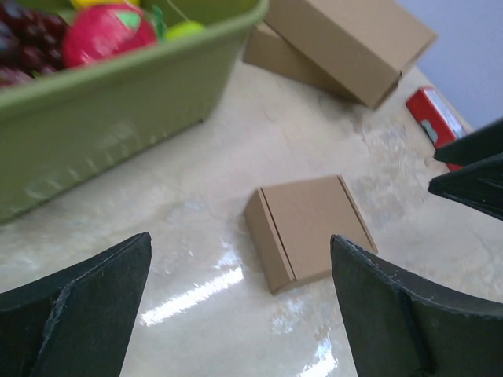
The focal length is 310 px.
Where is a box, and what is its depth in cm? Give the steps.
Position in the image: (294, 217)
Edge pixels: (255, 245), (357, 210)
Size in pixels = sqrt((357 - 255)**2 + (245 - 210)**2) = 108 px
Physical size ~ 12.2 cm
Depth = focal length * physical size / size in pixels = 310 * 12.2 / 108 = 35.0 cm
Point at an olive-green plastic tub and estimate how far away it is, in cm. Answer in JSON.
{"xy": [72, 125], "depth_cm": 23.0}
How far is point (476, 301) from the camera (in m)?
0.074
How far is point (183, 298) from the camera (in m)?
0.304
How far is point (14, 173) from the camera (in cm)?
22.9
